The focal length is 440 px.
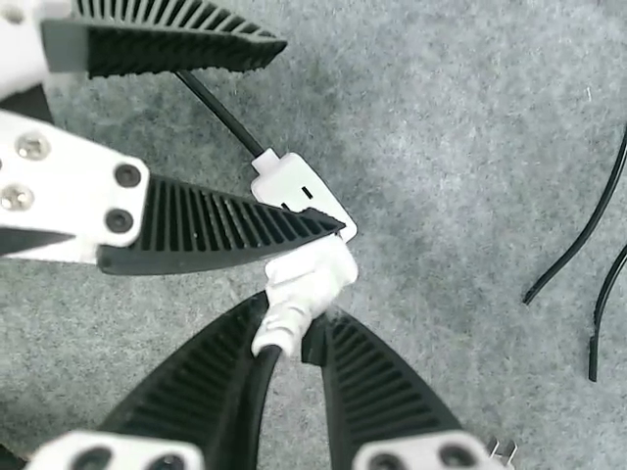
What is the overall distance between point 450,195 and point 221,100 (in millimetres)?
126

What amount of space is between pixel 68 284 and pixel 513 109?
9.55 inches

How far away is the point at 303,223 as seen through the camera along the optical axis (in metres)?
0.136

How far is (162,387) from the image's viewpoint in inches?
3.33

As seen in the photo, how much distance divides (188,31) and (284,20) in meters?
0.102

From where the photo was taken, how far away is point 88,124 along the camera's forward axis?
20.5 centimetres

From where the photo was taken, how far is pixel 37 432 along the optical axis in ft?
0.759

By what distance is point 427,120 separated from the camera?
0.226m

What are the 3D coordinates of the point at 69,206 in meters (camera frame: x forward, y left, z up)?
(0.094, 0.054, 0.006)

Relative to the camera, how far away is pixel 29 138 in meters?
0.089

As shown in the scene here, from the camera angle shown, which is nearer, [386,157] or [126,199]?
[126,199]

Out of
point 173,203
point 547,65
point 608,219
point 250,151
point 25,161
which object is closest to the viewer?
point 25,161

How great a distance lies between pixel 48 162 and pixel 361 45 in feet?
0.535

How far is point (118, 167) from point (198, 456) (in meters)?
0.065

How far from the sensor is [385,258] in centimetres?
23.8

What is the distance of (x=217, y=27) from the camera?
0.411ft

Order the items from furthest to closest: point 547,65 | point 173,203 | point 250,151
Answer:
point 547,65 > point 250,151 > point 173,203

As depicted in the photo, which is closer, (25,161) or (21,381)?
(25,161)

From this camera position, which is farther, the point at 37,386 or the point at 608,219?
the point at 608,219

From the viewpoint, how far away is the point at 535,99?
0.232 m

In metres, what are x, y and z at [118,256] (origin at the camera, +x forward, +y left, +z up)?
(0.100, 0.046, -0.005)

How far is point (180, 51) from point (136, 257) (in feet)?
0.195

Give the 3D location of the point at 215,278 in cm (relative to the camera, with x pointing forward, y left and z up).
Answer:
(22.7, 5.6, -2.2)
